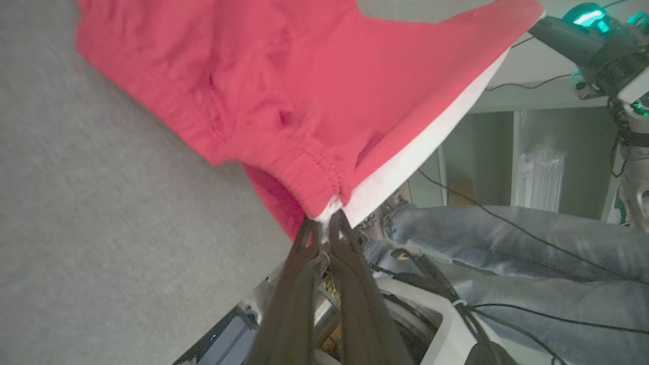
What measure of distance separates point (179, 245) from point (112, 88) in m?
0.108

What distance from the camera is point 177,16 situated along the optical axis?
13.6 centimetres

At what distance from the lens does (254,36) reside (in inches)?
6.66

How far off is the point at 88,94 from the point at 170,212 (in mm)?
82

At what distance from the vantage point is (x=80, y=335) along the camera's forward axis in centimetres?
14.7

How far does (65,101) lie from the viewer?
0.403 feet

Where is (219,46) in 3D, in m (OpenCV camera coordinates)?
(-0.067, -0.095, 0.157)

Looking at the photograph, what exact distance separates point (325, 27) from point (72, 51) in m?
0.184

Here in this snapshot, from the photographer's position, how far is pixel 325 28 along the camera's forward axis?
8.75 inches

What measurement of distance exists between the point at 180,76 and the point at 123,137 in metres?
0.050

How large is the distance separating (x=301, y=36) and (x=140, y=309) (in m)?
0.247

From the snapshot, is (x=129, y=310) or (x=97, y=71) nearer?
(x=97, y=71)

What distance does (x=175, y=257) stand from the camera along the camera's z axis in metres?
0.180

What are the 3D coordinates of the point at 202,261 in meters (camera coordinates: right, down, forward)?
(-0.098, 0.055, 0.197)

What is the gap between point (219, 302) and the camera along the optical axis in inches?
8.76

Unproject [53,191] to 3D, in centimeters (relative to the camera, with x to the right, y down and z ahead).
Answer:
(-14.6, -0.1, 12.6)

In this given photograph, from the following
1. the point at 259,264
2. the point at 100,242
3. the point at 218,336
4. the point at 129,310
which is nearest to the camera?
the point at 100,242

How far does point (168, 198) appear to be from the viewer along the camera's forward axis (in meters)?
0.168

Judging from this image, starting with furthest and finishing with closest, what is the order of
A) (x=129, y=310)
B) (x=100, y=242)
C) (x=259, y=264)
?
(x=259, y=264), (x=129, y=310), (x=100, y=242)

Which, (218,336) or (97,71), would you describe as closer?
(97,71)

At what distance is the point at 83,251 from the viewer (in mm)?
140

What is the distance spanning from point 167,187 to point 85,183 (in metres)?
0.042
